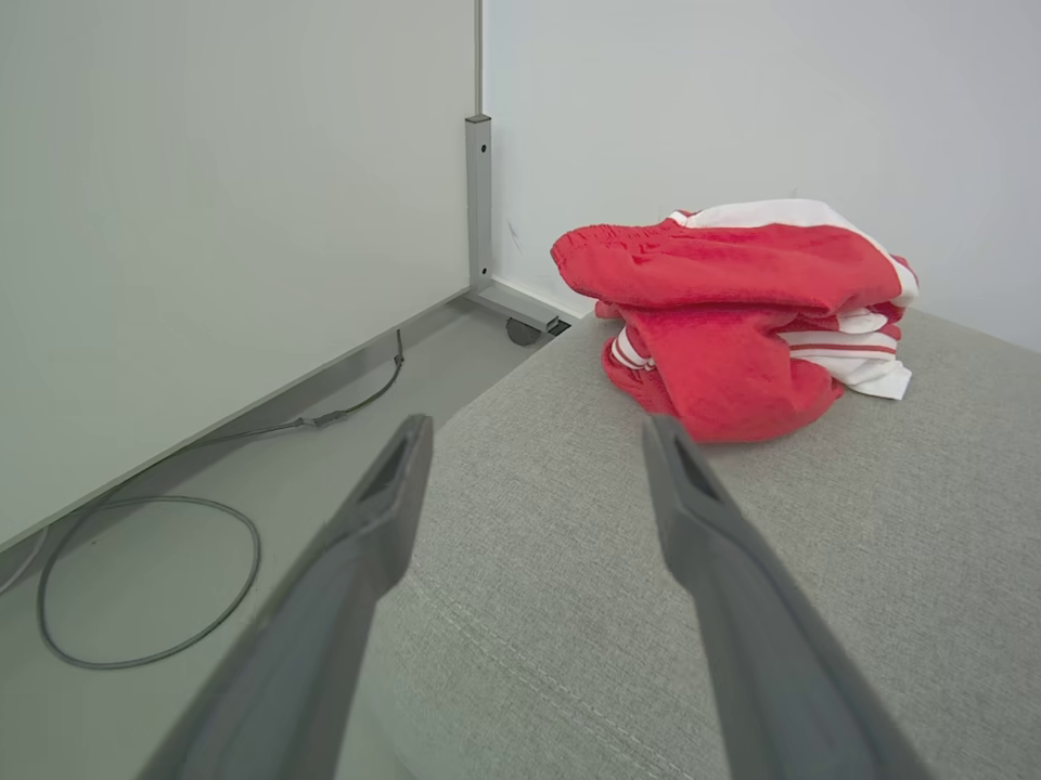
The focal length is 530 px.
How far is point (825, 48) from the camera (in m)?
0.555
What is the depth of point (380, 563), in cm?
7.8
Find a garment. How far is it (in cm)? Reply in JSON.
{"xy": [757, 294], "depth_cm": 27.6}
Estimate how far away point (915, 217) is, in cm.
57.3
